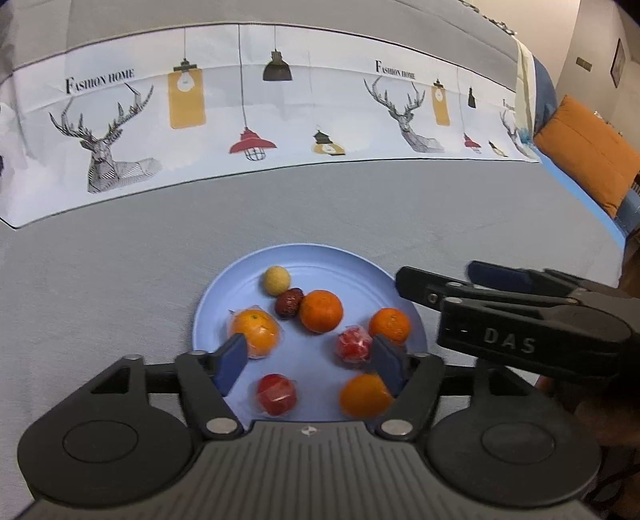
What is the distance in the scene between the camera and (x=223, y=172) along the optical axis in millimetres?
420

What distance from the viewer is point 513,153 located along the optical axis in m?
0.823

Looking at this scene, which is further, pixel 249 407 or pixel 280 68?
pixel 280 68

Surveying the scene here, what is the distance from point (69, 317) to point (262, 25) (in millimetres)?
556

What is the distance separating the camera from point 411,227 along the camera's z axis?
403 millimetres

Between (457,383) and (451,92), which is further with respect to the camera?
(451,92)

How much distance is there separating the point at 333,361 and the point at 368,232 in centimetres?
19.1

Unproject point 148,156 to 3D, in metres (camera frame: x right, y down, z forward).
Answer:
(-0.260, -0.178, 0.402)

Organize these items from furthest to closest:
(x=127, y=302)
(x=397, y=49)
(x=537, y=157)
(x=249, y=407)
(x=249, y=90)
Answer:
1. (x=537, y=157)
2. (x=397, y=49)
3. (x=249, y=90)
4. (x=127, y=302)
5. (x=249, y=407)

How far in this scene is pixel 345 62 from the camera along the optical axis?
1.680 feet

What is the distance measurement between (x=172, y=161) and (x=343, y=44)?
16.60 inches

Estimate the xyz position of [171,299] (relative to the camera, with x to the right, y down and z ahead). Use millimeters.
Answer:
(-134, 30, 262)

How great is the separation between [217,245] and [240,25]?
1.381ft

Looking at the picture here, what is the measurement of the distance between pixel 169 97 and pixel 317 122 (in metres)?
0.281

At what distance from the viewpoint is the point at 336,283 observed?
0.988 feet

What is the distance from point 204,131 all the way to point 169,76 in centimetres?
12.8

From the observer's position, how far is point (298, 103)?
1.646 feet

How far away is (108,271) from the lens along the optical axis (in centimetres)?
26.8

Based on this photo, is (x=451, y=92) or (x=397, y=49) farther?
(x=451, y=92)

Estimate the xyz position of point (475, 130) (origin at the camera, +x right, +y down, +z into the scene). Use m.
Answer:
(0.508, -0.423, 0.746)

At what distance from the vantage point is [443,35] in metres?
0.574

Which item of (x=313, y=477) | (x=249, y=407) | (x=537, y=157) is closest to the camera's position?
(x=313, y=477)

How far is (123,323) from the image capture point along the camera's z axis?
0.233m
